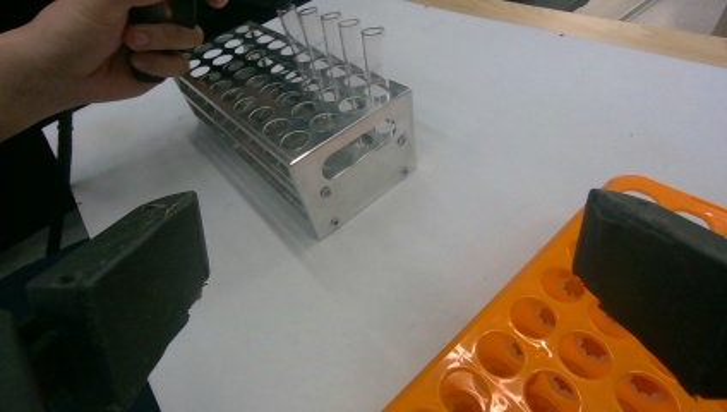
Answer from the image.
What's the depth to the spot at (518, 146)? Report lengths in centimeters. Answer: Somewhere near 30.4 centimetres.
For the spot at (362, 179) and the spot at (624, 239), which is farther from the camera? Answer: The farther one is the spot at (362, 179).
What's the depth of the spot at (686, 196) in this frame? Report lengths in centimeters. Answer: 18.6 centimetres or so.
Estimate depth: the spot at (480, 62). Report lengths in centimeters. Answer: I'd say 40.1 centimetres.
Estimate depth: the spot at (369, 208). Report lengths in centimeters. Answer: It's about 28.5 centimetres away.
Find the distance between the spot at (518, 146) and the spot at (686, 196). Report lengths in centimeters. Answer: Straight line: 13.0 centimetres.
Estimate the camera's range to the spot at (427, 179). Report lengths in centimeters. Answer: 29.7 centimetres.
Give me the direct distance from the spot at (369, 208) to the spot at (624, 239). Report lengths in centimeters. Answer: That's roughly 21.9 centimetres.
